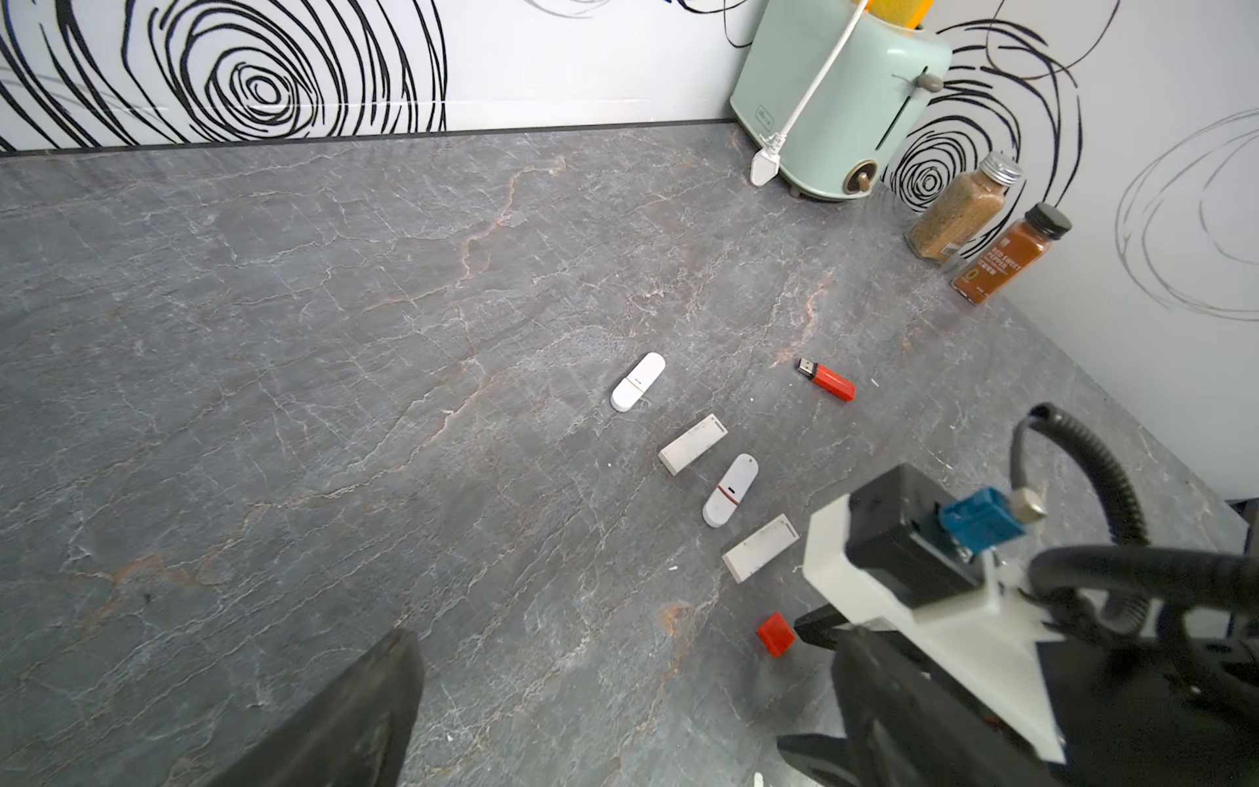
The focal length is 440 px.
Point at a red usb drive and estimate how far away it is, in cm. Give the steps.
Pixel: (828, 381)
Opposite edges: (798, 363), (854, 395)
Apparent size = √((854 − 798)² + (395 − 363)²) = 64 px
Actual size ≈ 5.5 cm
Distance = focal length × actual size ÷ apparent size = 440 × 5.5 ÷ 64 = 37.8 cm
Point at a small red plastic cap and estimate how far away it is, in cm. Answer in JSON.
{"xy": [776, 632], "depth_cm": 26.0}
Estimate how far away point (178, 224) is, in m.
0.29
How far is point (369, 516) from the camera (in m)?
0.23
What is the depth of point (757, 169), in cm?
52.5
